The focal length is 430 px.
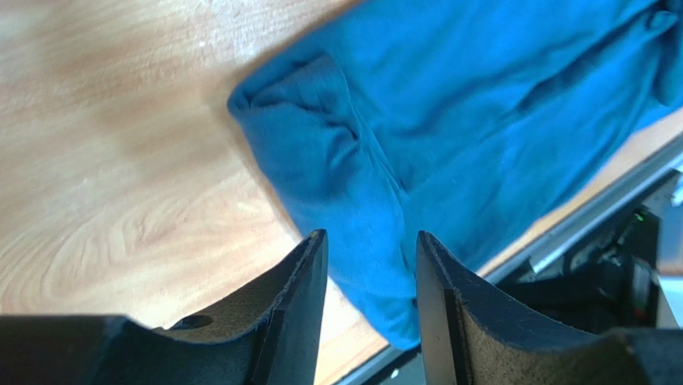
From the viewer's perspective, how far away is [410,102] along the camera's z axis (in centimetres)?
19.7

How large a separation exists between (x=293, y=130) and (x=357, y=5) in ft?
0.186

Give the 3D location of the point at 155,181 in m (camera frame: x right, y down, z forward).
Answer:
(-0.067, -0.004, 0.161)

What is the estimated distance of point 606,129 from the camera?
291 mm

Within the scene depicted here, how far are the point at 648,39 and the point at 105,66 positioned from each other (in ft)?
1.039

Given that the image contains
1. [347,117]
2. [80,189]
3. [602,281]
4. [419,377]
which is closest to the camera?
[80,189]

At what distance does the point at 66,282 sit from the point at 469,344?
15.4 cm

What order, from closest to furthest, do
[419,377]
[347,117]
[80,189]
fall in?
[80,189], [347,117], [419,377]

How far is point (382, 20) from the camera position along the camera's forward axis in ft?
0.555

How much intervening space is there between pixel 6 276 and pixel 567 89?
0.281m

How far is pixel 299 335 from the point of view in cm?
8.5

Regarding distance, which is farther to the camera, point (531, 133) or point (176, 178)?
point (531, 133)

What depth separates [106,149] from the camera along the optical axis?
147 millimetres

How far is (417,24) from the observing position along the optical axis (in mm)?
179

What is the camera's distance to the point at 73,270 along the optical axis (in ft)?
0.529

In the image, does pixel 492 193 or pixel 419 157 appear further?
pixel 492 193

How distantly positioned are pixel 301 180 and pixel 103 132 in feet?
0.224

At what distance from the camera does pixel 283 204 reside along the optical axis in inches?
7.22

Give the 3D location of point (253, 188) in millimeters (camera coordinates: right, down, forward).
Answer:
(-37, -2, 184)

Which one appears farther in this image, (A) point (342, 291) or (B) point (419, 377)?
(B) point (419, 377)

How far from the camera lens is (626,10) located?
243 millimetres

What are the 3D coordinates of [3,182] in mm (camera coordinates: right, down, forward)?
(-102, -3, 137)

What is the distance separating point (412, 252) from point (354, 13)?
128mm
